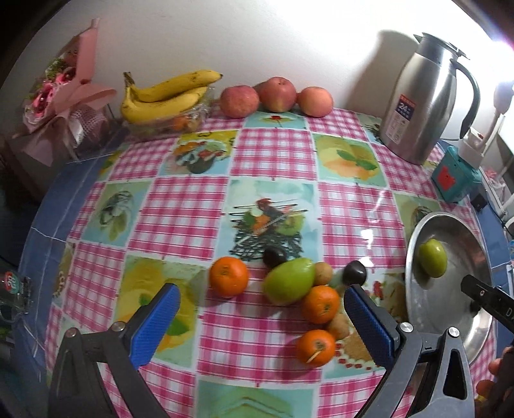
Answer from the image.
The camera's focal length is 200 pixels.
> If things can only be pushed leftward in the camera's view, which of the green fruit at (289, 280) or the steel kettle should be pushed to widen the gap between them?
the green fruit
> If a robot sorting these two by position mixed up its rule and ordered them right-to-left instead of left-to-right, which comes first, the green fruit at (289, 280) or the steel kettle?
the steel kettle
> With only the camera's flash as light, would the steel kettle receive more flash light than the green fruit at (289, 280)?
no
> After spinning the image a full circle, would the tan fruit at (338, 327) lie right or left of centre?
right
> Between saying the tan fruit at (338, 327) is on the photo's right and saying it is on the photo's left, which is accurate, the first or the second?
the first
